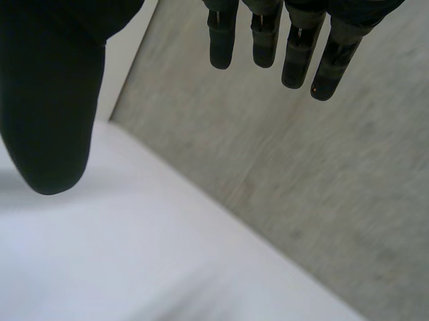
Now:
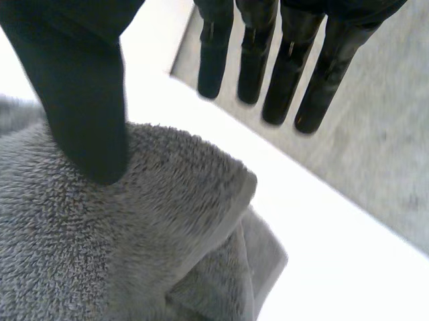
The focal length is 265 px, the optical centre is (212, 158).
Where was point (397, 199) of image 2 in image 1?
[286, 232]
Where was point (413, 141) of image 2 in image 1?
[295, 190]
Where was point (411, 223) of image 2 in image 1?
[296, 249]
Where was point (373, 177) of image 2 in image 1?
[271, 216]
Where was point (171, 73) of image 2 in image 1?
[111, 119]
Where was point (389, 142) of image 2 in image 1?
[280, 190]
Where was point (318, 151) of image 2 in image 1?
[233, 195]
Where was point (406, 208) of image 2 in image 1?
[292, 238]
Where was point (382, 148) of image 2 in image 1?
[276, 194]
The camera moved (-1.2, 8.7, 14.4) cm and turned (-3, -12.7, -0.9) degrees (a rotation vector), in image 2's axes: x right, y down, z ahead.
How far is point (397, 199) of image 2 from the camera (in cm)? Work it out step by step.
In image 1: (286, 232)
Lens distortion: small
With the camera's turn undone = (286, 232) rotated by (3, 12.7, 0.9) degrees = (352, 225)
Parallax in x = 352 - 397 = -45 px
Pixels from centre = 352 - 212 = 140 px
Depth = (focal length · move right - pixels from centre · move ahead) / parallax = (265 · (-1.2) - 140 · 14.4) / (-45) = (-318 - 2016) / (-45) = -2334 / (-45) = 51.9 cm
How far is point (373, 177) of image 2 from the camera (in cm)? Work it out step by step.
In image 1: (271, 216)
Lens distortion: small
With the camera's turn undone = (271, 216) rotated by (3, 12.7, 0.9) degrees = (335, 207)
Parallax in x = 335 - 373 = -38 px
Pixels from centre = 335 - 212 = 123 px
Depth = (focal length · move right - pixels from centre · move ahead) / parallax = (265 · (-1.2) - 123 · 14.4) / (-38) = (-318 - 1771.2) / (-38) = -2089.2 / (-38) = 55.0 cm
